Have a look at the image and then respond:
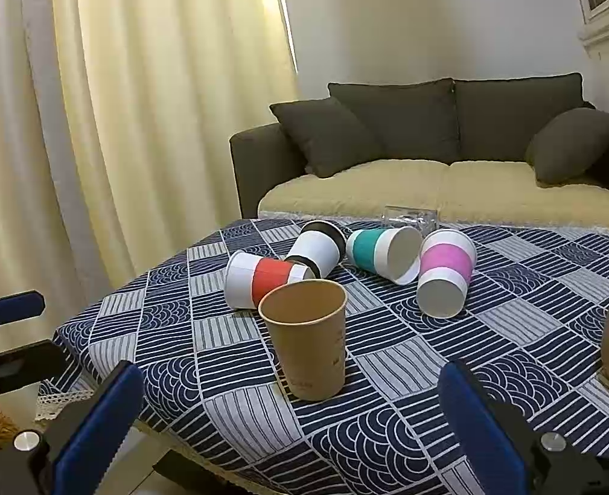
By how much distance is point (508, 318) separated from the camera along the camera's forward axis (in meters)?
0.358

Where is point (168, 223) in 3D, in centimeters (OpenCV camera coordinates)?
(-47.1, -8.8, 122.8)

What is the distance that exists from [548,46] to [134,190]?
168.6 cm

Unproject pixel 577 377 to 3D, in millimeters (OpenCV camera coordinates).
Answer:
(249, 113, 251)

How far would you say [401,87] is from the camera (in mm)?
1399

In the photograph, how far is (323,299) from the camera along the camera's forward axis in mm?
310

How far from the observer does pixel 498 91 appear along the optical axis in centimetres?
118.3

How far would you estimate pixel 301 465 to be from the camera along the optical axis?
0.267 m

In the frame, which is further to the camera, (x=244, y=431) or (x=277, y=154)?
(x=277, y=154)

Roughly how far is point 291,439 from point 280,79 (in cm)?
180.3

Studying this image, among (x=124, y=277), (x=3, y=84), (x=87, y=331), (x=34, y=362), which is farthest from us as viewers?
(x=124, y=277)

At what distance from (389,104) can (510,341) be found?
4.158 feet

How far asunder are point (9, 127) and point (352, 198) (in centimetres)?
95.0

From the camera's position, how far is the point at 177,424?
1.080ft

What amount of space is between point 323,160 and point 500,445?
4.000ft

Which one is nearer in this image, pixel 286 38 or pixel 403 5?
pixel 403 5

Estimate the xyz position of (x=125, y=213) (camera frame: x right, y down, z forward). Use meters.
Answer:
(-0.563, -0.112, 1.068)

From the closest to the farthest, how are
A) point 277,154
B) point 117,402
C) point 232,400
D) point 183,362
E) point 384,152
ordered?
point 117,402 < point 232,400 < point 183,362 < point 277,154 < point 384,152

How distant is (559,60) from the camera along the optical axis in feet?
3.653

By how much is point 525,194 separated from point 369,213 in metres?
0.440

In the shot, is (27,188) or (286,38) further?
(286,38)

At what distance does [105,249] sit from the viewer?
978 mm

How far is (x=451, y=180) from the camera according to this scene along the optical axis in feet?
3.558
